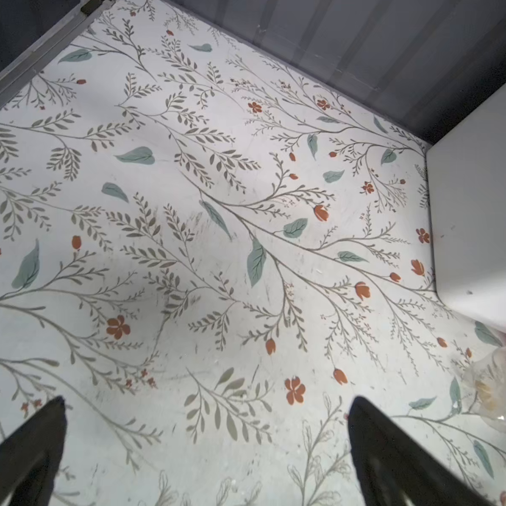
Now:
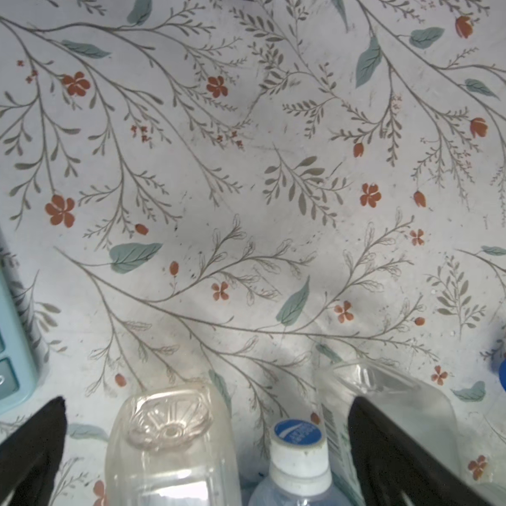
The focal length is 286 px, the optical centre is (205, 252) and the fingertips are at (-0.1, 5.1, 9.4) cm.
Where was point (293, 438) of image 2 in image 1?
out of view
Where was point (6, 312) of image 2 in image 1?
out of view
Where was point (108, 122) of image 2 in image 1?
out of view
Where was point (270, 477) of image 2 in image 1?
out of view
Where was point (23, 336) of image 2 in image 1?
out of view
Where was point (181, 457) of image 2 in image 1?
out of view
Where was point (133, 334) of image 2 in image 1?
out of view
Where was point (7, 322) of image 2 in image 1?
out of view
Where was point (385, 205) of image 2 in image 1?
[311, 395]
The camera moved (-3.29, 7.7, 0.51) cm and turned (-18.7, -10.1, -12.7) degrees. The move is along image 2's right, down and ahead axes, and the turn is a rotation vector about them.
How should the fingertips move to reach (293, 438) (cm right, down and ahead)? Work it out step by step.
Same point in image 1: out of view, so can't triangulate
Depth by eye ≈ 15.1 cm
Right of the camera ≈ 4.6 cm
Down from the camera ≈ 9.2 cm
Offset = (right, down, depth) - fingertips = (4.6, 9.2, 15.1) - (-0.1, 5.1, 9.4) = (4.7, 4.1, 5.7) cm
Between the fingers? no
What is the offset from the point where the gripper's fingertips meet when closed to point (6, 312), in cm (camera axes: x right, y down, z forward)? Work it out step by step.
Same point in image 1: out of view, so can't triangulate
Depth by eye ≈ 15.8 cm
Right of the camera ≈ -11.0 cm
Down from the camera ≈ 3.1 cm
Offset = (right, down, depth) - fingertips = (-11.0, 3.1, 15.8) - (-0.1, 5.1, 9.4) = (-10.9, -2.0, 6.4) cm
Between the fingers? no
